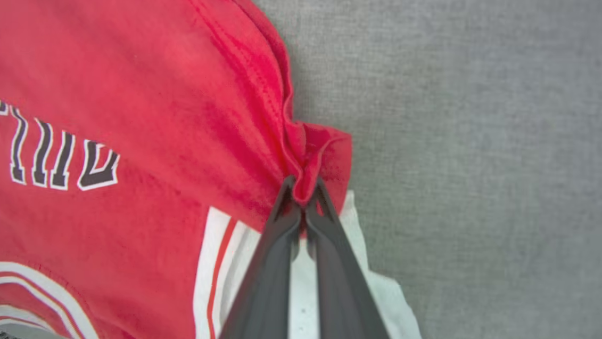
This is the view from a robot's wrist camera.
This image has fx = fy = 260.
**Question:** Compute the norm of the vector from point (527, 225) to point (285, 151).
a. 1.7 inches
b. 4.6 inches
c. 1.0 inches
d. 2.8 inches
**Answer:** b.

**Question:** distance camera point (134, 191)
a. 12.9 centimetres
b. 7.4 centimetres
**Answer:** a.

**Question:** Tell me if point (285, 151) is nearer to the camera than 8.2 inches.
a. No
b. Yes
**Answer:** b.

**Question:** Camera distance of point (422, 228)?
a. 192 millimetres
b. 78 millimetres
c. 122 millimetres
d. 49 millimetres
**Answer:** c.

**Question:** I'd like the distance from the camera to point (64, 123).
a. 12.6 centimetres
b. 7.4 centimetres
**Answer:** a.

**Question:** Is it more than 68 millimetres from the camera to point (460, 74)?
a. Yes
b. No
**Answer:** a.

